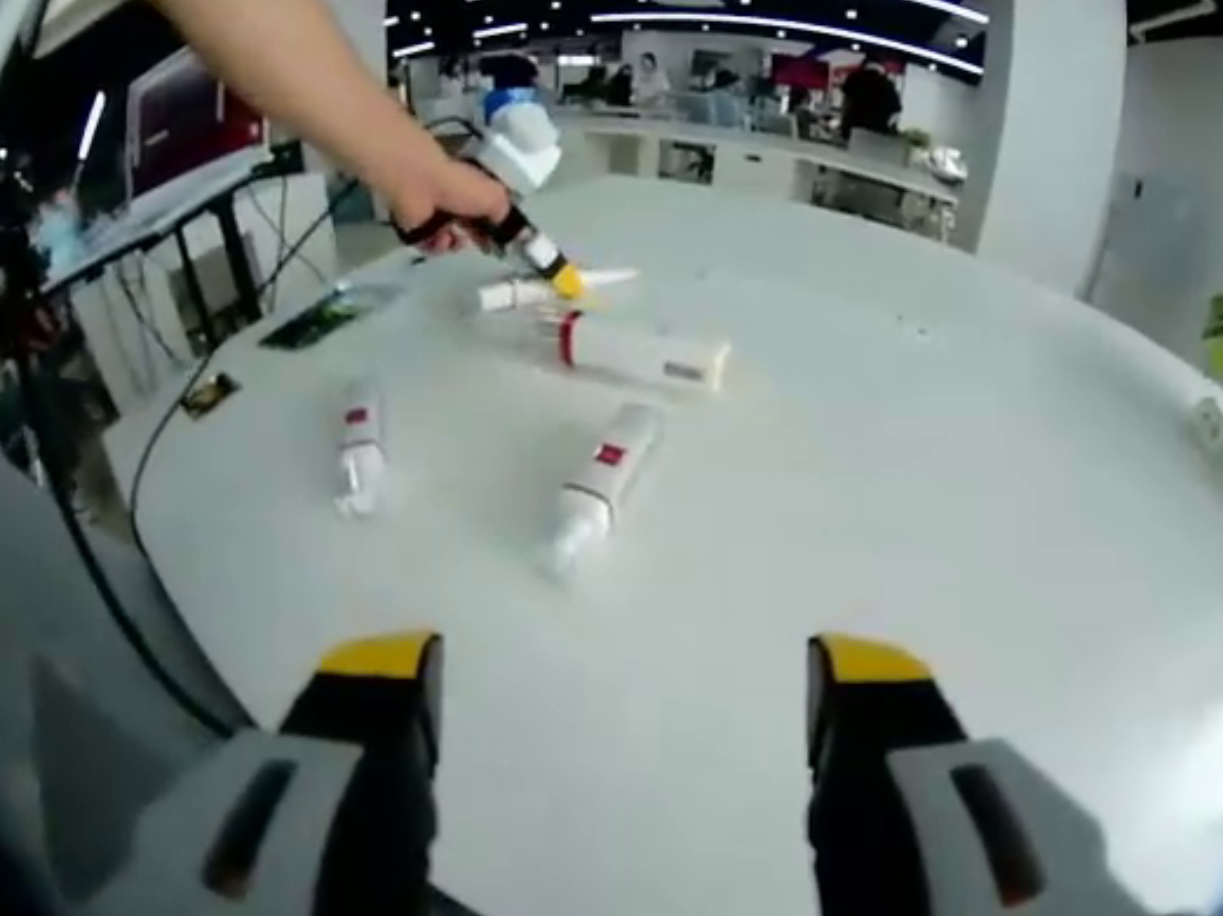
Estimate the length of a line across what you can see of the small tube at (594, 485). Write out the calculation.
Actual size ≈ 2.9 cm
Opposite edges: (573, 475), (623, 501)
Apparent size = sqrt((623 - 573)^2 + (501 - 475)^2) = 56 px
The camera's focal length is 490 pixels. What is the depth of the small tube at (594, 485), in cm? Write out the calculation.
Depth = focal length * actual size / apparent size = 490 * 2.9 / 56 = 25.4 cm
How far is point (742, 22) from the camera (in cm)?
413.2
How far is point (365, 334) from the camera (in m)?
0.436
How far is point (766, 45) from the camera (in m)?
4.084
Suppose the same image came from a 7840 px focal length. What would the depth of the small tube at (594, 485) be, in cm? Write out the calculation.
Depth = focal length * actual size / apparent size = 7840 * 2.9 / 56 = 406.0 cm
